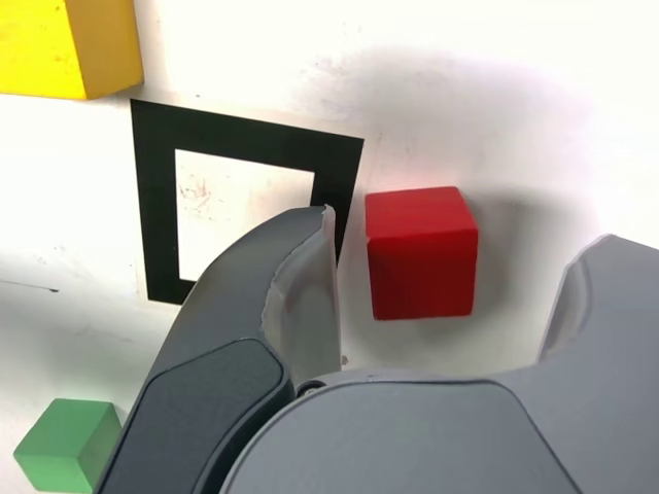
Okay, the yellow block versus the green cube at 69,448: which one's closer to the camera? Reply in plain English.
The yellow block, by the look of it.
